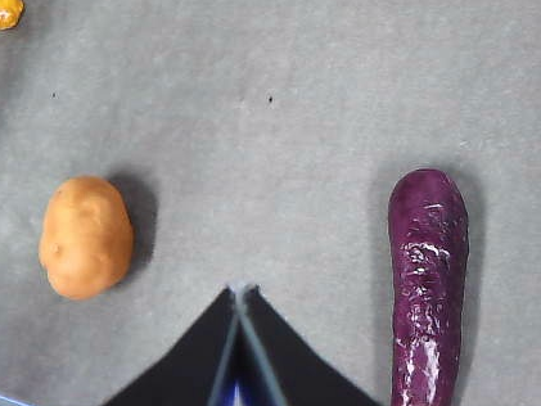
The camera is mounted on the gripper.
(1) lateral offset of the dark purple oblong vegetable from the gripper fingers?
Solution: Roughly 98mm right for the dark purple oblong vegetable.
(2) How far sideways must you move the gripper to be aligned with the orange-brown potato?
Solution: From here, 108mm left.
(3) After going 100mm forward, am I still short of the orange-brown potato?
Solution: Yes
(4) please estimate depth for the dark purple oblong vegetable
Solution: Its depth is about 310mm.
